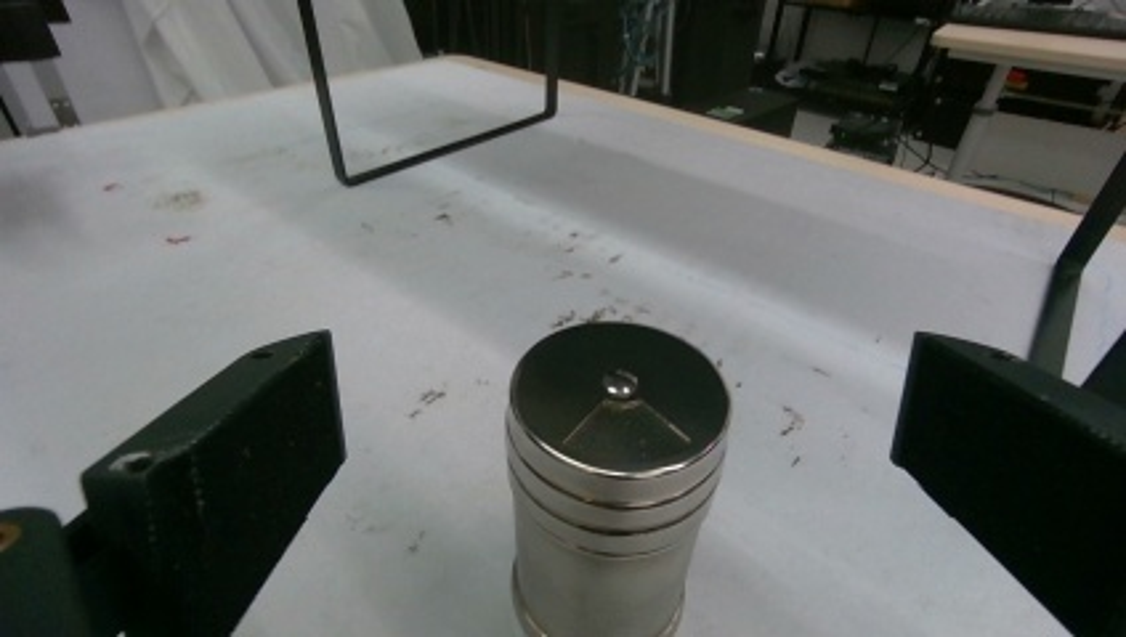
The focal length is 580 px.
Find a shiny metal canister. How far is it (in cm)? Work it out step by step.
Pixel: (620, 404)
Endpoints: (511, 480), (718, 480)
Apparent size = 718 - 511 = 207 px
Real size ≈ 3.7 cm
Distance from the camera = focal length × real size / apparent size = 580 × 3.7 / 207 = 10.4 cm
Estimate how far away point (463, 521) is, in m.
0.172
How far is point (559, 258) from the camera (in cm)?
29.4
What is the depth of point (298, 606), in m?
0.150
